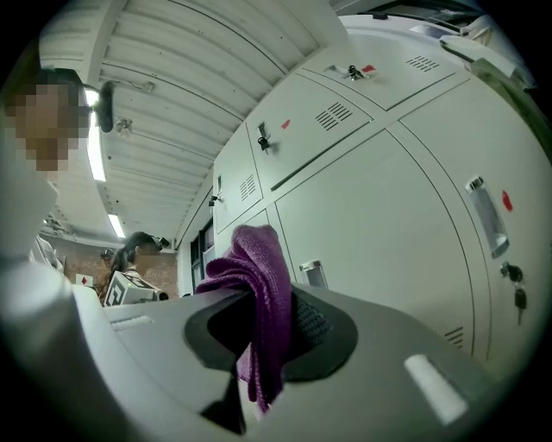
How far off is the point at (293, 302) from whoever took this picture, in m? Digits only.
0.08
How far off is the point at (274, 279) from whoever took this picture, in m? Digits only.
0.09
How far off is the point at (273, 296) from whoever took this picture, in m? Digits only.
0.08
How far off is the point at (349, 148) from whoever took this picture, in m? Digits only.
0.20
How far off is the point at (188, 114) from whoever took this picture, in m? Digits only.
1.10
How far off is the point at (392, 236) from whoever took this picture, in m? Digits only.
0.14
